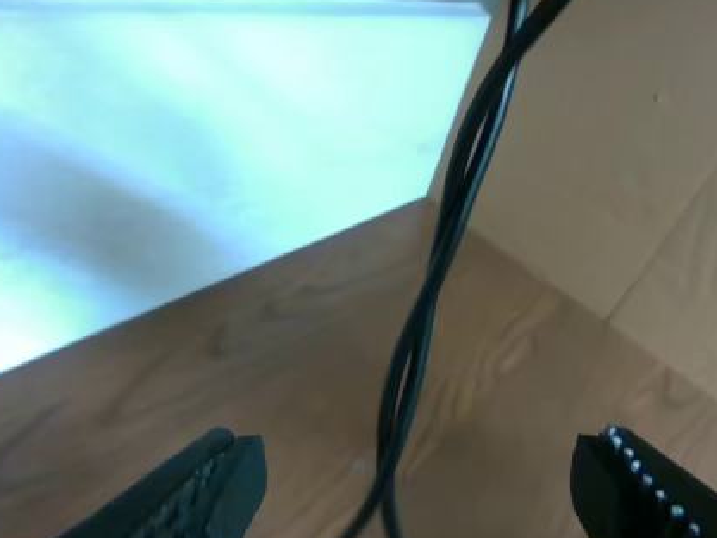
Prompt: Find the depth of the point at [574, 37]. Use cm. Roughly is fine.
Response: around 79cm

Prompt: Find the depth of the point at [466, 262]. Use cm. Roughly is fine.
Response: around 95cm

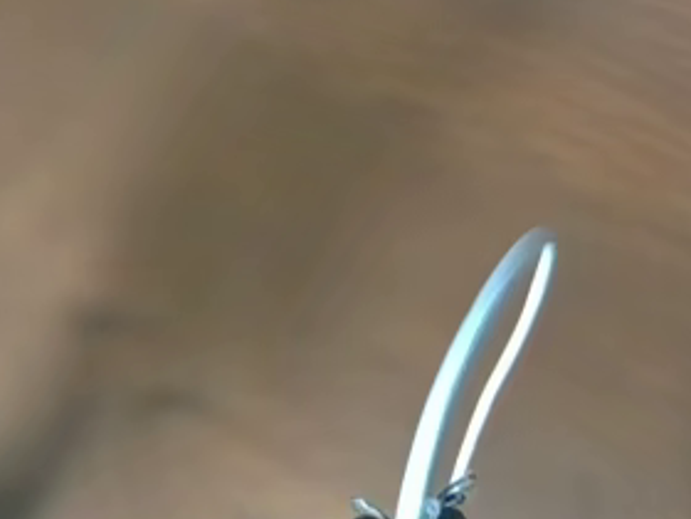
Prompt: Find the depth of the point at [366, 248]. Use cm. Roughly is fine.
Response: around 41cm

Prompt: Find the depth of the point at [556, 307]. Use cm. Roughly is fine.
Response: around 34cm

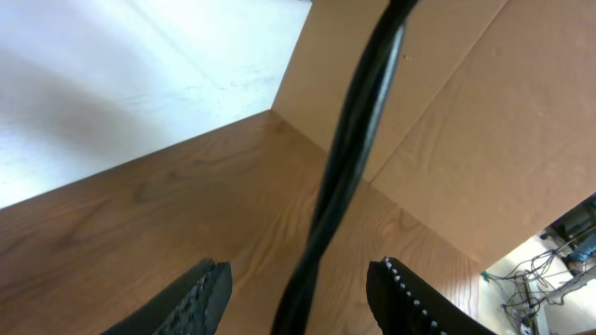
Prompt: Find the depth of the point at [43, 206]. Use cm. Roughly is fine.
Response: around 48cm

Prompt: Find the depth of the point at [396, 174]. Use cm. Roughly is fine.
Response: around 89cm

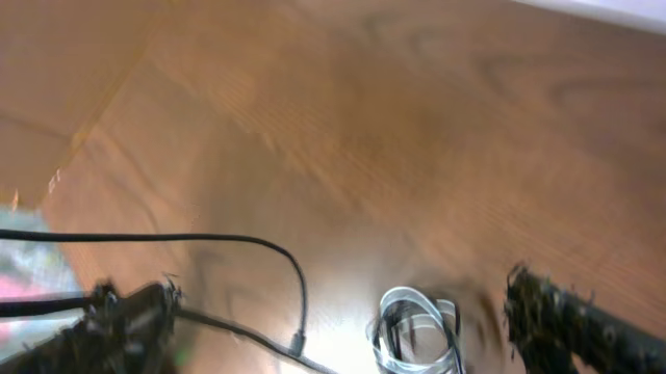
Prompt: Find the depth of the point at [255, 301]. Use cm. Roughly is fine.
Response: around 49cm

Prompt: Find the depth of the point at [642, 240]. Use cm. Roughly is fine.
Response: around 32cm

